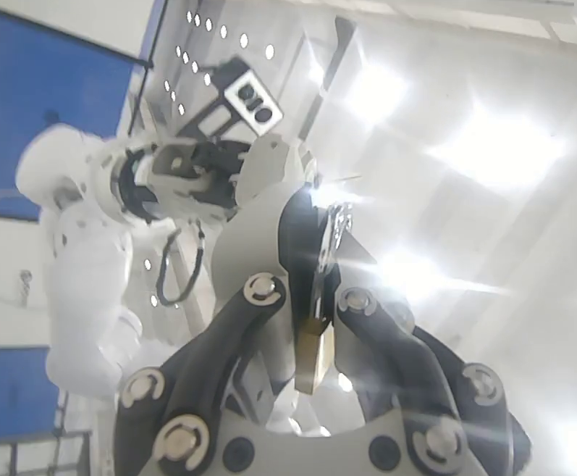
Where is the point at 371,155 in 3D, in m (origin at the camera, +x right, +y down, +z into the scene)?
(1.197, -1.188, 4.853)

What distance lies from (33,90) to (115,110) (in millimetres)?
528

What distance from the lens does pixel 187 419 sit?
66mm

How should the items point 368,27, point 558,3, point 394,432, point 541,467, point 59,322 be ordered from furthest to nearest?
point 368,27, point 541,467, point 558,3, point 59,322, point 394,432

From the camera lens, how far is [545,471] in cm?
361.0

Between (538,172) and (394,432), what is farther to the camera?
(538,172)

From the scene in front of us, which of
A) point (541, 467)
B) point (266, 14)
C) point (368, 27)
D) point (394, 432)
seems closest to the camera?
point (394, 432)

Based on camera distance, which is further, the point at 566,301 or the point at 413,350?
the point at 566,301

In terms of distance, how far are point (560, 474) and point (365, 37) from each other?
6.041 m

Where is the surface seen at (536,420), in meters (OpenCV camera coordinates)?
(2.998, 2.239, 3.940)

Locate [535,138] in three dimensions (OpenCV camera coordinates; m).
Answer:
(2.992, -1.205, 3.814)

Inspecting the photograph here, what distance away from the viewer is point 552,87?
360.7cm

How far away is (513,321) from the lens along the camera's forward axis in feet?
14.232

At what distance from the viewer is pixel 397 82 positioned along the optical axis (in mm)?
4603

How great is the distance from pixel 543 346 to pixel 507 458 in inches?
201.63

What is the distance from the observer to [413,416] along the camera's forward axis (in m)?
0.066

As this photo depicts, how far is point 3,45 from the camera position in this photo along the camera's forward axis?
2228 mm

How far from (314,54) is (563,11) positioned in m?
3.342

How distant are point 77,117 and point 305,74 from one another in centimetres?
375.4

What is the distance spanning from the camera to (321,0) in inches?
192.03

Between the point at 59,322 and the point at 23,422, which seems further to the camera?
the point at 23,422

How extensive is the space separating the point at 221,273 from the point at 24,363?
441.2 cm

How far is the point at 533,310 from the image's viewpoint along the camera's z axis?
408.6 centimetres
